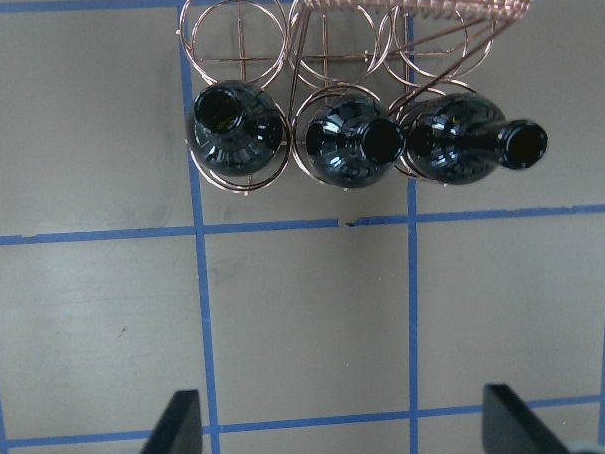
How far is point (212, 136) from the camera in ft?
0.83

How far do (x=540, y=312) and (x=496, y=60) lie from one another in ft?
0.97

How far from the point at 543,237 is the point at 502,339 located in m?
0.13

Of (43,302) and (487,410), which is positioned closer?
(487,410)

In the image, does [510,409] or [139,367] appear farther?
[139,367]

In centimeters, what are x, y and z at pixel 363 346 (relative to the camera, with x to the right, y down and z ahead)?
(7.1, 14.0, 54.0)

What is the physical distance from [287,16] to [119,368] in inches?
16.93

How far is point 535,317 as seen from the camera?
0.54 meters

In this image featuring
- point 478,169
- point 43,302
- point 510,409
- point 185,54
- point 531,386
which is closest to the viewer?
point 510,409

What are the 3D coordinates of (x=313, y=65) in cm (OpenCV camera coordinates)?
(1.2, -17.1, 48.6)

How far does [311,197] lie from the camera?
1.670ft

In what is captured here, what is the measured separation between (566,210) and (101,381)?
0.57m

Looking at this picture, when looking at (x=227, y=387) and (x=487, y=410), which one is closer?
(x=487, y=410)

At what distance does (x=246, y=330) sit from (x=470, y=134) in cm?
33.5

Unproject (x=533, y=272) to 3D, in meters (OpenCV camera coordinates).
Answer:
(0.269, 0.053, 0.535)

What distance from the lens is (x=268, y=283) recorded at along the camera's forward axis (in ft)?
1.72

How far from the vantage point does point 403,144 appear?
256 mm

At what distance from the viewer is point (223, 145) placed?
31.5cm

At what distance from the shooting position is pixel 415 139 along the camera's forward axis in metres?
0.37

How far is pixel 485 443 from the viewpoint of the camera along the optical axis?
143 millimetres

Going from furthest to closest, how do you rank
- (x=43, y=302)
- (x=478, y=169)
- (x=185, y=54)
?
(x=43, y=302) > (x=185, y=54) > (x=478, y=169)

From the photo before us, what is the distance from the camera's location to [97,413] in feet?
1.77

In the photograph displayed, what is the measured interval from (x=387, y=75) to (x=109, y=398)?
47.9 cm
